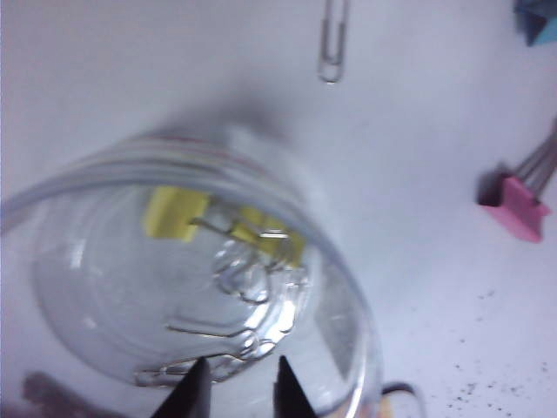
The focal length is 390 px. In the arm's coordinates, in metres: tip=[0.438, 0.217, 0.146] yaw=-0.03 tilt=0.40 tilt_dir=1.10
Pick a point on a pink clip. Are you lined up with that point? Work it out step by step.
Pink clip: pixel (516, 210)
Going straight down, the gripper lands at: (235, 279)
Offset right in the picture ~ 0.104 m
Offset up in the picture ~ 0.027 m
Picture right, in the arm's axes = (cos(yaw), sin(yaw)) = (cos(-0.03), sin(-0.03)) = (1.000, -0.030)
Picture up, in the arm's axes = (-sin(yaw), cos(yaw)) = (0.030, 1.000)
Move = offset right * picture right + offset up * picture up = 0.104 * (1.000, -0.030) + 0.027 * (0.030, 1.000) = (0.105, 0.024) m
New position = tip + move = (0.438, 0.217) + (0.105, 0.024) = (0.543, 0.241) m
Distance to move = sqrt(0.105**2 + 0.024**2) = 0.108 m
Lined up (within 0.02 m)? 0.108 >= 0.02, so no
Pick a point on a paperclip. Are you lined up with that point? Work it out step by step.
Paperclip: pixel (332, 39)
Going straight down, the gripper lands at: (235, 279)
Offset right in the picture ~ 0.032 m
Offset up in the picture ~ 0.085 m
Picture right, in the arm's axes = (cos(yaw), sin(yaw)) = (cos(-0.03), sin(-0.03)) = (1.000, -0.030)
Picture up, in the arm's axes = (-sin(yaw), cos(yaw)) = (0.030, 1.000)
Move = offset right * picture right + offset up * picture up = 0.032 * (1.000, -0.030) + 0.085 * (0.030, 1.000) = (0.035, 0.084) m
New position = tip + move = (0.438, 0.217) + (0.035, 0.084) = (0.473, 0.301) m
Distance to move = sqrt(0.035**2 + 0.084**2) = 0.091 m
Lined up (within 0.02 m)? 0.091 >= 0.02, so no
